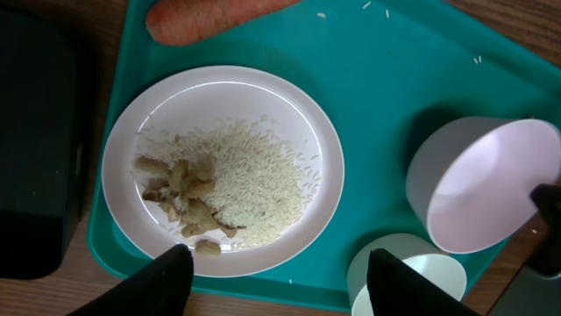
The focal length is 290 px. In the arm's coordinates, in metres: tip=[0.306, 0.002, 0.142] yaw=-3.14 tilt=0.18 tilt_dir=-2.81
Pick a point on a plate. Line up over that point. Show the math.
Plate: at (209, 96)
Spot straight below the gripper: (249, 132)
Gap right in the image ~ -0.028 m
Gap up in the image ~ 0.028 m
Image right, in the arm's axes = (cos(yaw), sin(yaw)) = (cos(-3.14), sin(-3.14)) = (-1.000, -0.002)
Image up, in the arm's axes = (-sin(yaw), cos(yaw)) = (0.002, -1.000)
Move = gap right * image right + gap up * image up = -0.028 * (-1.000, -0.002) + 0.028 * (0.002, -1.000) = (0.028, -0.028) m
Goal = tip + move = (0.306, 0.002) + (0.028, -0.028) = (0.334, -0.026) m
Length of the move = sqrt(0.028**2 + (-0.028)**2) = 0.040 m
Lined up already (within 0.02 m)? 0.040 >= 0.02, so no
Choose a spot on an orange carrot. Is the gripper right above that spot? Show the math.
Orange carrot: at (184, 21)
Spot straight below the gripper: (249, 132)
Gap right in the image ~ -0.037 m
Gap up in the image ~ 0.078 m
Image right, in the arm's axes = (cos(yaw), sin(yaw)) = (cos(-3.14), sin(-3.14)) = (-1.000, -0.002)
Image up, in the arm's axes = (-sin(yaw), cos(yaw)) = (0.002, -1.000)
Move = gap right * image right + gap up * image up = -0.037 * (-1.000, -0.002) + 0.078 * (0.002, -1.000) = (0.037, -0.078) m
Goal = tip + move = (0.306, 0.002) + (0.037, -0.078) = (0.343, -0.076) m
Length of the move = sqrt(0.037**2 + (-0.078)**2) = 0.086 m
Lined up (within 0.02 m)? 0.086 >= 0.02, so no
